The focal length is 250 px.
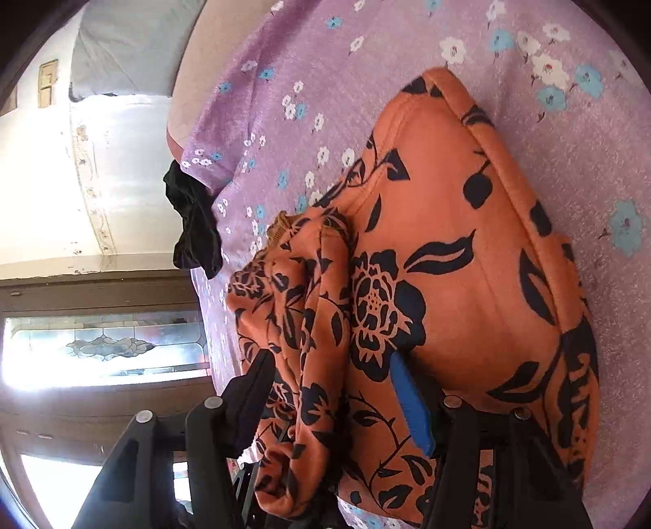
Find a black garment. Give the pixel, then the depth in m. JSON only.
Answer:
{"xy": [195, 227], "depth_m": 0.556}

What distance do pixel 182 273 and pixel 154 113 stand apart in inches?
47.72

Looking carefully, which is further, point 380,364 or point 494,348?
point 380,364

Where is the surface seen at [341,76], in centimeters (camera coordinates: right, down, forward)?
(1.1, -21.0, 18.5)

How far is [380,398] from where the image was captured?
12.1cm

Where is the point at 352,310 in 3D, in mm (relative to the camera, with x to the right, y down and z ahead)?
(13, 13, 138)

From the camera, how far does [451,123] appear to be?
0.280 ft

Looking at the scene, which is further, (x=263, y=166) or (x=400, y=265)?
(x=263, y=166)

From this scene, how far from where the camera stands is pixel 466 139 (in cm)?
8.1

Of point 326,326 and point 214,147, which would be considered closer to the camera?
point 326,326

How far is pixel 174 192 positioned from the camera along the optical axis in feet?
1.990

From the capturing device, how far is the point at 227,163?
45.7cm

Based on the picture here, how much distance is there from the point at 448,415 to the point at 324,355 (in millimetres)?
76

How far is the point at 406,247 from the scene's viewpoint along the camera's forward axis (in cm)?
11.1

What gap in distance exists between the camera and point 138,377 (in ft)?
2.941

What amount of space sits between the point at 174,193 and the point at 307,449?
76.5cm

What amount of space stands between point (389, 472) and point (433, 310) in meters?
0.093

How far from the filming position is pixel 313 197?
0.772ft
